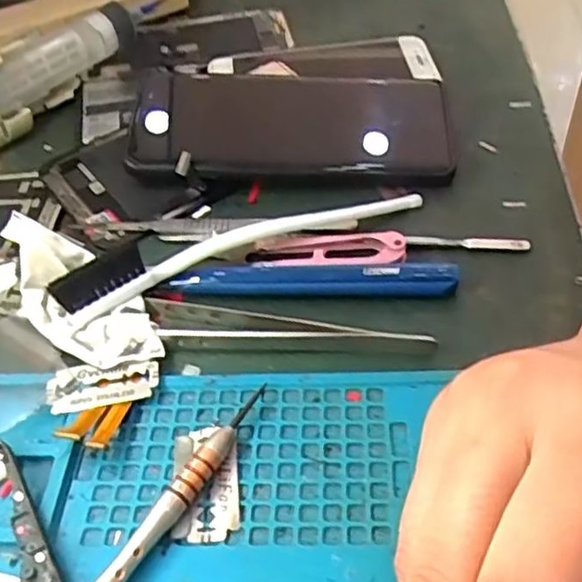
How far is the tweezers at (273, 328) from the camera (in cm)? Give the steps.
Edge pixels: (148, 312), (437, 349)
Real span across the view ≈ 11.7 cm
Span in pixels = sqrt((437 - 148)^2 + (349 - 312)^2) = 291 px
Focal length ≈ 680 px
Distance from the camera = focal length * real span / span in pixels = 680 * 11.7 / 291 = 27.3 cm
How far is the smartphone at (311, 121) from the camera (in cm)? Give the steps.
Edge pixels: (131, 125), (450, 134)
Real span across the view ≈ 16.6 cm
Span in pixels = sqrt((450 - 131)^2 + (134 - 125)^2) = 319 px
Distance from the camera = focal length * real span / span in pixels = 680 * 16.6 / 319 = 35.4 cm
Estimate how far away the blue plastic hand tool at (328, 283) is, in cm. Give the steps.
Edge pixels: (168, 281), (458, 279)
Real span across the view ≈ 12.5 cm
Span in pixels = sqrt((458 - 168)^2 + (281 - 279)^2) = 290 px
Distance from the camera = focal length * real span / span in pixels = 680 * 12.5 / 290 = 29.3 cm
